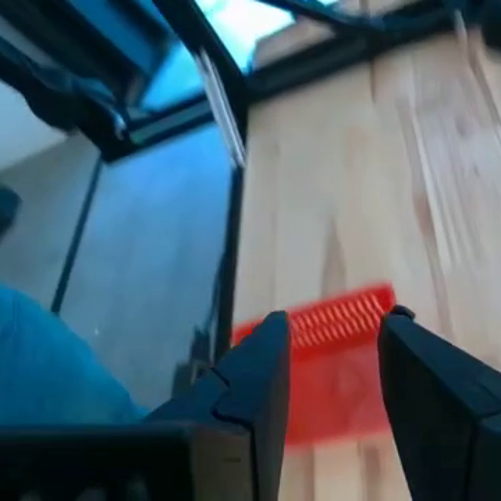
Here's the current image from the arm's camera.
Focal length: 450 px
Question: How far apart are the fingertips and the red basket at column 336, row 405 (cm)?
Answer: Close to 31.3 cm.

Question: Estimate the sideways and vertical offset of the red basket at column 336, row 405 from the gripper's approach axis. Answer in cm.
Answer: Move 2.7 cm to the right and 21.1 cm down.

